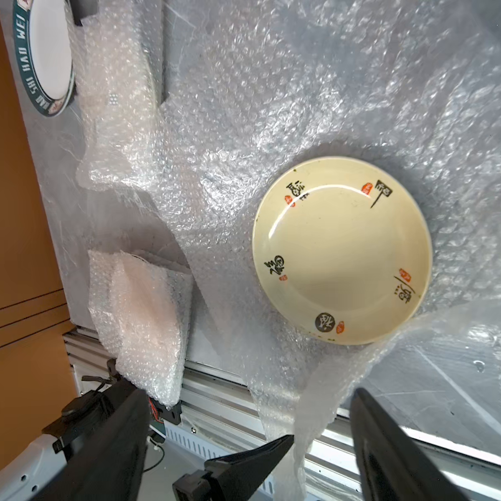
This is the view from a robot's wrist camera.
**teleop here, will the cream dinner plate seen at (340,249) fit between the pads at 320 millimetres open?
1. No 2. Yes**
2.

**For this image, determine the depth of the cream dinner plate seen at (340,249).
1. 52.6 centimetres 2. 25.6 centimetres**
2.

